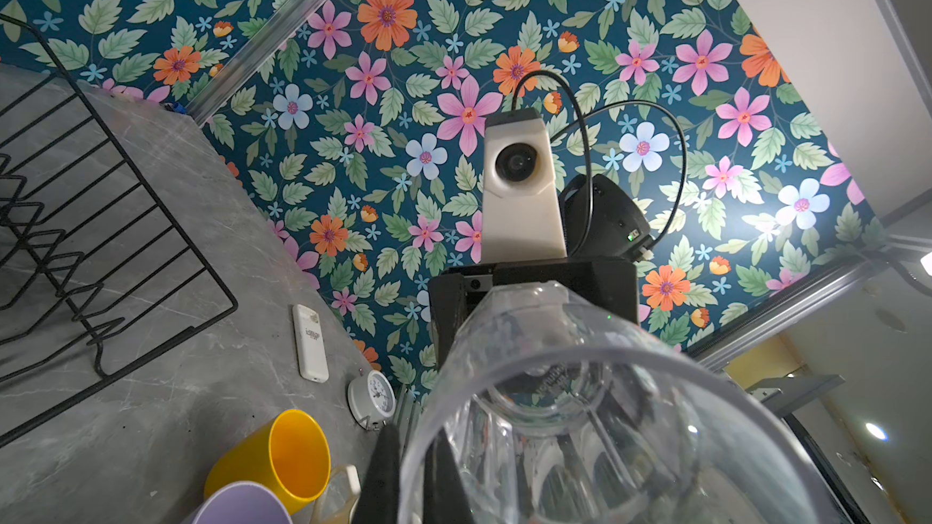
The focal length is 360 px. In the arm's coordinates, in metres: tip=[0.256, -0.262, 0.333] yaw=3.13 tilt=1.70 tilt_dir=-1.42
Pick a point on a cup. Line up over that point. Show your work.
Cup: at (284, 444)
Spot straight below the gripper: (412, 447)
Offset right in the picture ≈ 0.081 m (as if seen from straight overhead; perspective puts the point's pixel left of the landing spot)
Offset up in the picture ≈ 0.241 m
Picture right, in the arm's axes = (cos(yaw), sin(yaw)) = (cos(3.13), sin(3.13)) = (-1.000, 0.012)
Picture up, in the arm's axes = (-sin(yaw), cos(yaw)) = (-0.012, -1.000)
Move = offset right × picture right + offset up × picture up = 0.081 × (-1.000, 0.012) + 0.241 × (-0.012, -1.000) = (-0.084, -0.240) m
New position = tip + move = (0.256, -0.262) + (-0.084, -0.240) = (0.172, -0.502) m
Distance to move = √((-0.084)² + (-0.240)²) = 0.254 m
Already lined up (within 0.02 m)? 0.254 ≥ 0.02, so no
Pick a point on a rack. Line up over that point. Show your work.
Rack: at (48, 288)
Spot straight below the gripper: (412, 447)
Offset right in the picture ≈ -0.180 m
Offset up in the picture ≈ 0.243 m
Picture right, in the arm's axes = (cos(yaw), sin(yaw)) = (cos(3.13), sin(3.13)) = (-1.000, 0.012)
Picture up, in the arm's axes = (-sin(yaw), cos(yaw)) = (-0.012, -1.000)
Move = offset right × picture right + offset up × picture up = -0.180 × (-1.000, 0.012) + 0.243 × (-0.012, -1.000) = (0.177, -0.245) m
New position = tip + move = (0.256, -0.262) + (0.177, -0.245) = (0.433, -0.507) m
Distance to move = √(0.177² + (-0.245)²) = 0.302 m
Already lined up (within 0.02 m)? 0.302 ≥ 0.02, so no
